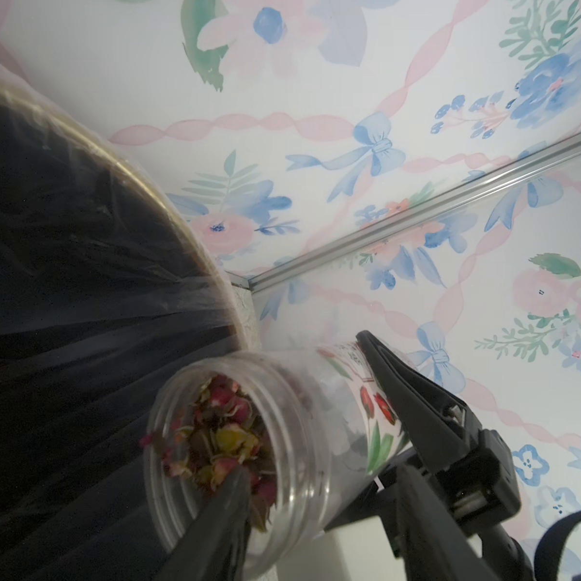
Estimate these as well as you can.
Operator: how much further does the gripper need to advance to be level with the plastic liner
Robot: Approximately 0.110 m
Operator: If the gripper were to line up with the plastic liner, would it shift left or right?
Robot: Left
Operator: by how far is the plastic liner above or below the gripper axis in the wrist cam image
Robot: 0.030 m up
